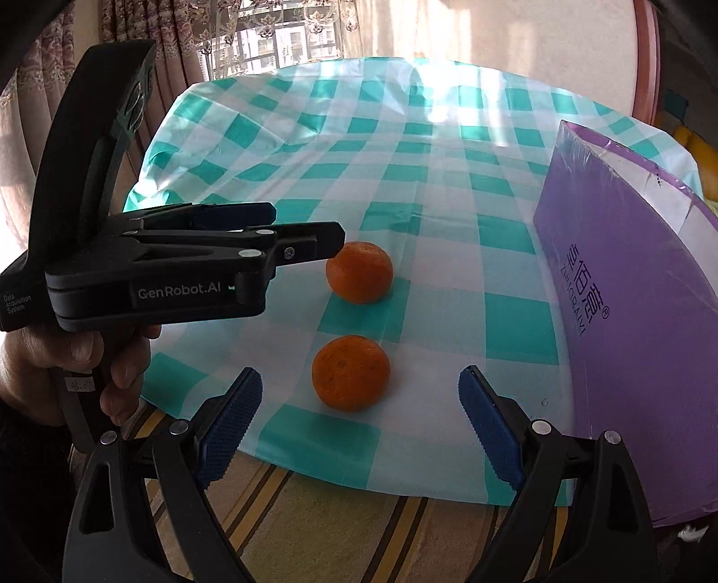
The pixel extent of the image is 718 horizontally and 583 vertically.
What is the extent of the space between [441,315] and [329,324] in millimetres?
76

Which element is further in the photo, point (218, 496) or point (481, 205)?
point (481, 205)

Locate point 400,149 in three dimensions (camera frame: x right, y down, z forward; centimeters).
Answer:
(6.5, -24.1, 40.1)

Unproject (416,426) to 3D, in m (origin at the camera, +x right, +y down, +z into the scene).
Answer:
(0.029, 0.068, 0.134)

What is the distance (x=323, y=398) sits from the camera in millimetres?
133

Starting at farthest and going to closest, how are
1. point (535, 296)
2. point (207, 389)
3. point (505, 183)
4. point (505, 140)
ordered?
point (505, 140) > point (505, 183) > point (535, 296) > point (207, 389)

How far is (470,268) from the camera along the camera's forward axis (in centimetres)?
21.1

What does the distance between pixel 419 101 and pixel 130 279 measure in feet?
2.057

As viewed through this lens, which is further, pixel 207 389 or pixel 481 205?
pixel 481 205

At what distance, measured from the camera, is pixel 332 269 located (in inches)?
7.06

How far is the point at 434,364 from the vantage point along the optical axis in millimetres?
160

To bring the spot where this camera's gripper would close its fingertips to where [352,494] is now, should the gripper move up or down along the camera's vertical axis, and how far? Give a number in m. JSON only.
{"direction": "down", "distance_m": 0.054}

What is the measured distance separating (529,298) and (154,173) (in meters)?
0.541

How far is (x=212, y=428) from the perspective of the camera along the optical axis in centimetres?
6.9

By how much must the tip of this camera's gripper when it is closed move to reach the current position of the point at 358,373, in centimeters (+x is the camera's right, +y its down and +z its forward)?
(-0.2, 0.0, -0.1)

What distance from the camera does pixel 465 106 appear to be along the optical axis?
0.453 m

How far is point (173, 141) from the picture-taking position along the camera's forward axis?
1.078 ft

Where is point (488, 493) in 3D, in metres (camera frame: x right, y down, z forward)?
(0.062, 0.095, 0.099)

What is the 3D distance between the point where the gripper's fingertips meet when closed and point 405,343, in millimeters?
51

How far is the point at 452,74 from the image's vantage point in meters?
0.429

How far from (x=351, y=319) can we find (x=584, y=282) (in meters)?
0.158

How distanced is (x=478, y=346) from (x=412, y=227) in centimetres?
13.2

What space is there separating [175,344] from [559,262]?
1.017 ft

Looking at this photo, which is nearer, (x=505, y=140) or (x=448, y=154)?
(x=448, y=154)

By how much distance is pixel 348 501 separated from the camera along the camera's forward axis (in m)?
0.101

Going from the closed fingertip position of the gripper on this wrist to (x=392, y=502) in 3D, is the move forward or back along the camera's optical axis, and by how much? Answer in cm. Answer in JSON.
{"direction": "back", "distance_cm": 2.9}

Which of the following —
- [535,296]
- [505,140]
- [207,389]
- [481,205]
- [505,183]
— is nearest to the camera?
[207,389]
